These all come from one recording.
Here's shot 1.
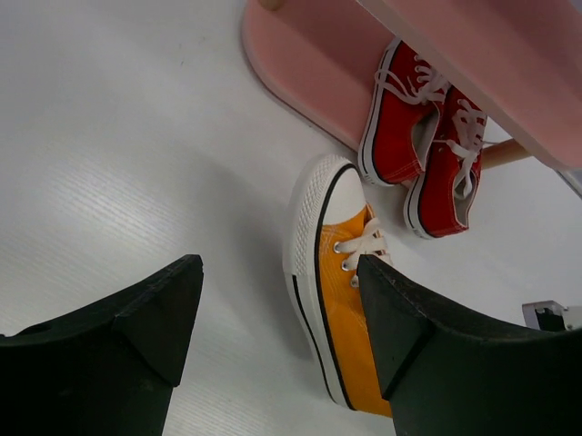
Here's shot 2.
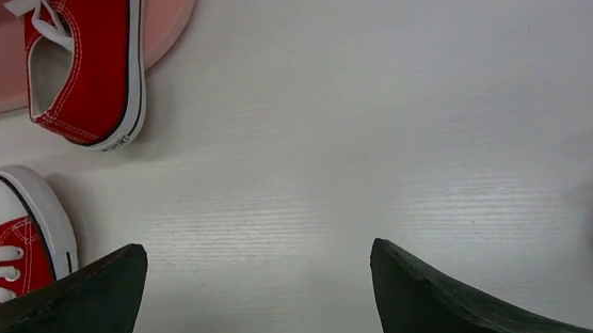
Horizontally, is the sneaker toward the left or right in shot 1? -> right
